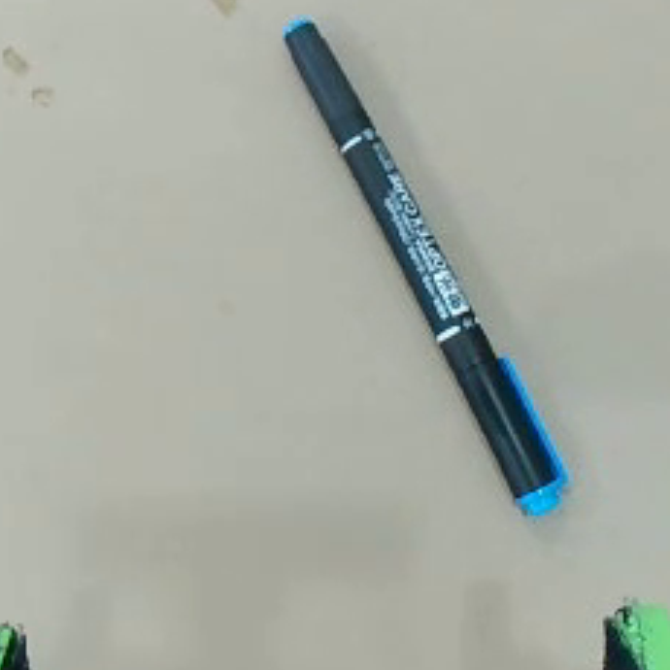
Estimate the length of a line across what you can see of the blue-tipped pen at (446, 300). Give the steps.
Physical size ≈ 13.2 cm
Edge pixels: (306, 22), (553, 511)
Size in pixels = √((553 - 306)² + (511 - 22)²) = 548 px
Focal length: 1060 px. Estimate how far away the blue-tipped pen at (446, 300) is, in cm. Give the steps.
Distance from the camera = focal length × physical size / size in pixels = 1060 × 13.2 / 548 = 25.5 cm
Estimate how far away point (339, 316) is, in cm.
25.2
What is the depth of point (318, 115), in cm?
25.8
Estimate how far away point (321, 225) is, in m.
0.255
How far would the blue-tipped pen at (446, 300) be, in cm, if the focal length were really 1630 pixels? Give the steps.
Distance from the camera = focal length × physical size / size in pixels = 1630 × 13.2 / 548 = 39.3 cm
